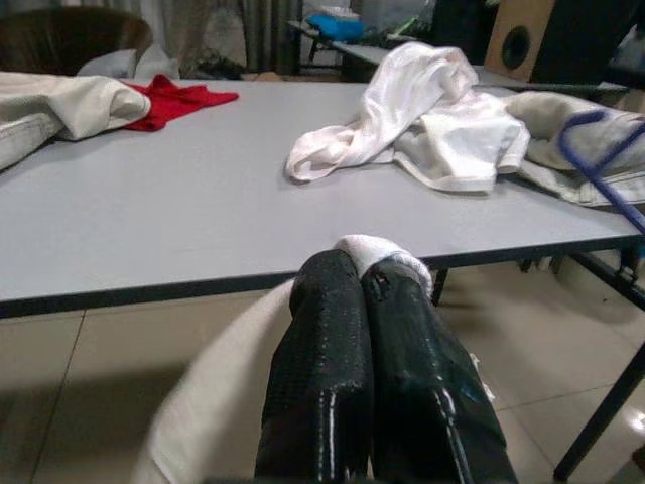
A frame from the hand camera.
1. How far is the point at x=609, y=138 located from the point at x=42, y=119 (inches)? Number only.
24.7
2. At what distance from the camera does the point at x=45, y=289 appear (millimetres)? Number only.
268
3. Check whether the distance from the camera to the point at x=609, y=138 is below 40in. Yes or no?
yes
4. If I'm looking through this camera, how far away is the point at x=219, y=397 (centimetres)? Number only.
10.2
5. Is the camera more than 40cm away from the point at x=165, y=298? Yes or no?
no
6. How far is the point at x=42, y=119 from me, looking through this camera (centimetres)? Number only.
45.4
